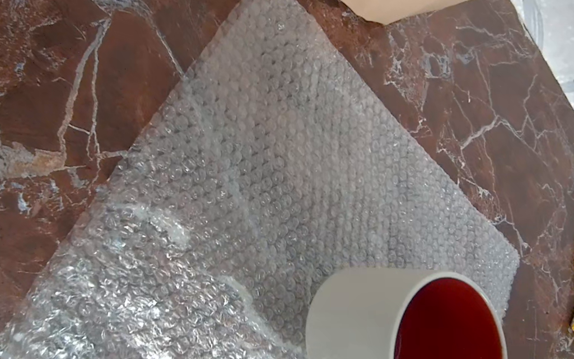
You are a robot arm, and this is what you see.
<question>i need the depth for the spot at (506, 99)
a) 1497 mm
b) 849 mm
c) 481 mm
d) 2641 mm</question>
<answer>c) 481 mm</answer>
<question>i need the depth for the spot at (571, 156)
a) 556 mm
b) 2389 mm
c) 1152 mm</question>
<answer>a) 556 mm</answer>
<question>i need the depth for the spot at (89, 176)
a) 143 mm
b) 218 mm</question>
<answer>b) 218 mm</answer>
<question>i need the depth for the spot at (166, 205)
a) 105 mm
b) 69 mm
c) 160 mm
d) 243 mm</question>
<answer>d) 243 mm</answer>
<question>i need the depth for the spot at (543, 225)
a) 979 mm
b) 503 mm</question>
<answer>b) 503 mm</answer>
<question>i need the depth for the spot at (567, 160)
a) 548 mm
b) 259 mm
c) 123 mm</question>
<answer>a) 548 mm</answer>
